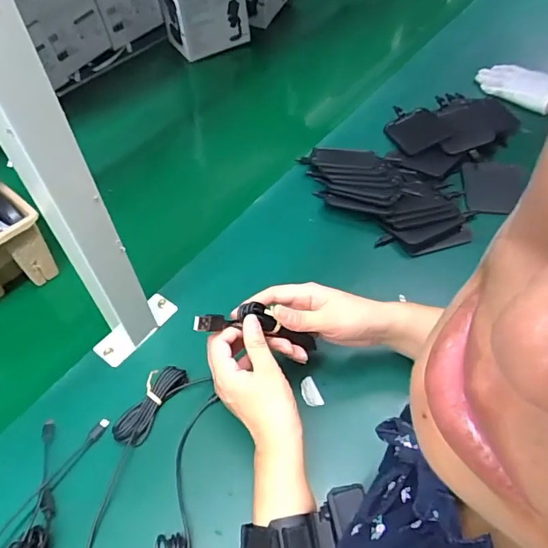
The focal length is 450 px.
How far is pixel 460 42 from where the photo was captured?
37.61 inches

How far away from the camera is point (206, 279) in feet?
1.92

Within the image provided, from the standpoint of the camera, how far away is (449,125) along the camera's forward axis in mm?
717

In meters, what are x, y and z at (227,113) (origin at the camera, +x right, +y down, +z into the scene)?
(-0.105, -0.368, 1.022)

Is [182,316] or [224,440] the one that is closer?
[224,440]

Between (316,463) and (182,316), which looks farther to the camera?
(182,316)

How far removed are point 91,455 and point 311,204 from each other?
0.42 metres

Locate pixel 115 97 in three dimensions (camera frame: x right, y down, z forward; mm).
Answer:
(-315, -352, 886)

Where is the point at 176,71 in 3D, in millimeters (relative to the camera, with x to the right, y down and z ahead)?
(-207, -427, 941)

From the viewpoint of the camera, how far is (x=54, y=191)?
340 millimetres

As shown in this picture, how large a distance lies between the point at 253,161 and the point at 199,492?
93.3 centimetres

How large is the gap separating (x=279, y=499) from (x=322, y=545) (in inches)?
2.00

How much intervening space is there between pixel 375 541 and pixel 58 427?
1.113ft

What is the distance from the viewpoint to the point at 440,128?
713mm

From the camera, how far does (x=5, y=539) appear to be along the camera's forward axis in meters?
0.40

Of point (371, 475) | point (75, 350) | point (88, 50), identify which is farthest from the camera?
point (88, 50)

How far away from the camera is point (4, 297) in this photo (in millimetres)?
573

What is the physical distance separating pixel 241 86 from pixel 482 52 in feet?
1.76

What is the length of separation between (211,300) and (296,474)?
26.3cm

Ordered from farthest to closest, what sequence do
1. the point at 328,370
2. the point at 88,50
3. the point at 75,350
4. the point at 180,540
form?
the point at 88,50
the point at 75,350
the point at 328,370
the point at 180,540

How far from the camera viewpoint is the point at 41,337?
0.60 meters

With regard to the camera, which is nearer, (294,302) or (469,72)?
(294,302)

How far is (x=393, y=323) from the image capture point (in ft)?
1.42
